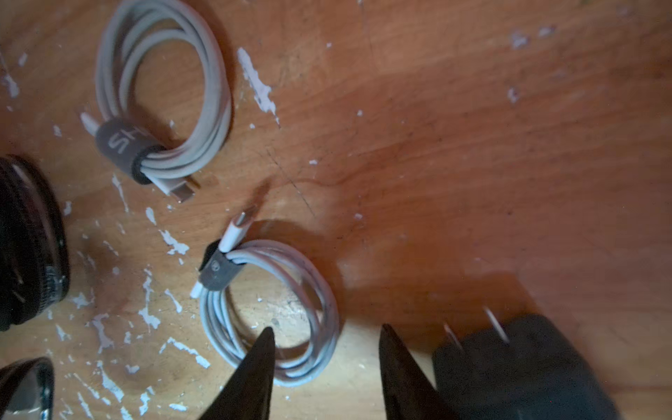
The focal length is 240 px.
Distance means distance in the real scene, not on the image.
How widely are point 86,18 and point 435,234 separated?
0.196 metres

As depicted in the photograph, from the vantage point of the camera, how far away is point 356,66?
87mm

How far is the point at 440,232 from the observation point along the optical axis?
0.285 ft

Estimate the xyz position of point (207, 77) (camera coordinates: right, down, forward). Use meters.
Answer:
(-0.051, -0.050, 0.098)

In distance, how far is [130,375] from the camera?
0.162m

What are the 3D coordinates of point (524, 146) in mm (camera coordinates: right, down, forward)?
(63, -18, 76)

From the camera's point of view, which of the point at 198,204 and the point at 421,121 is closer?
the point at 421,121

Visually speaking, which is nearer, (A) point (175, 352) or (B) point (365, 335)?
(B) point (365, 335)

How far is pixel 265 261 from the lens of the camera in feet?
0.330

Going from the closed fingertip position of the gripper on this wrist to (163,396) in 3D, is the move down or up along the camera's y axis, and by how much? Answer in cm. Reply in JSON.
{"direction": "down", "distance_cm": 6.7}

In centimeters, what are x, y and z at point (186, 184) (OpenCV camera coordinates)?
(-6.9, -0.9, 11.4)

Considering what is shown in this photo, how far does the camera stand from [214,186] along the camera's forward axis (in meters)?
0.115

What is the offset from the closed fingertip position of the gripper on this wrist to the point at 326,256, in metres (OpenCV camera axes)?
(-0.002, -0.030, 0.007)

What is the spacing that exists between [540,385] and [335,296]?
0.224ft

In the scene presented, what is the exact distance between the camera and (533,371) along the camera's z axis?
6.6 centimetres

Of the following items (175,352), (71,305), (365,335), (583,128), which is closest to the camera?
(583,128)

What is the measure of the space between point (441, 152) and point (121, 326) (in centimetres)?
21.3

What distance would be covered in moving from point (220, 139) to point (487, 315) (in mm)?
125

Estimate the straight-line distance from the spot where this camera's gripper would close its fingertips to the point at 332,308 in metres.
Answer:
0.011

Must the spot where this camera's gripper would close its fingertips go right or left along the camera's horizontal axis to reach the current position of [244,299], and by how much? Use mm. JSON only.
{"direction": "left", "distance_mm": 44}

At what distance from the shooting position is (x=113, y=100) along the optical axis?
0.363 ft

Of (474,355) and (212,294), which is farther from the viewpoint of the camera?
(212,294)

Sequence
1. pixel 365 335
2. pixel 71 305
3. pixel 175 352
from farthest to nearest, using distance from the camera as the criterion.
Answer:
pixel 71 305 → pixel 175 352 → pixel 365 335

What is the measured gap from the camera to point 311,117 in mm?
95

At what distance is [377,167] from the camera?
0.090 m

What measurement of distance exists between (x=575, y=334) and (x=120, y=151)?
188 mm
